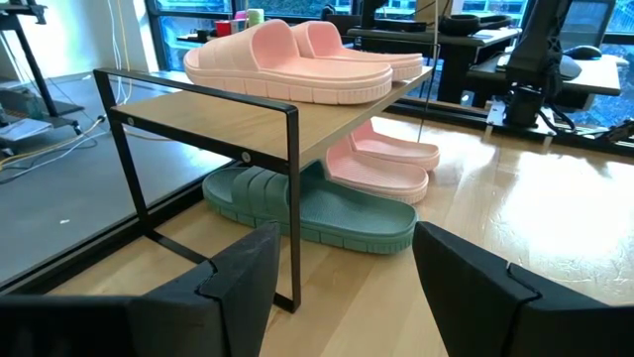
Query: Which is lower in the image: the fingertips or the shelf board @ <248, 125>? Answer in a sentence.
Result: In the image, the fingertips appear lower than the shelf board @ <248, 125>.
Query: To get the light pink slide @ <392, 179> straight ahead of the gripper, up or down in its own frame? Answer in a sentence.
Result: In the end effector's frame, pointing straight at the light pink slide @ <392, 179> requires the gripper to move down.
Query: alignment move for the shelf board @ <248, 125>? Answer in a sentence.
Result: Lining up the fingers on the shelf board @ <248, 125> means moving them 6.5 cm left and 1.3 cm up.
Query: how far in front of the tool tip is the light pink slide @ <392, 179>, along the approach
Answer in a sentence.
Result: The gripper's remaining advance to be level with the light pink slide @ <392, 179> is 29.5 cm.
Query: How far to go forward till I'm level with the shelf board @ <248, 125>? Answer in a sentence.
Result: Depth-wise, along the approach, the shelf board @ <248, 125> lies in front of the fingers by 14.5 cm.
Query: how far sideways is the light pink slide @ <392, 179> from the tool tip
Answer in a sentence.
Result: The left/right gap between the gripper fingers and the light pink slide @ <392, 179> measures 8.3 cm right.
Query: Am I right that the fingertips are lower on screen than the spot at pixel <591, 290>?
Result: No.
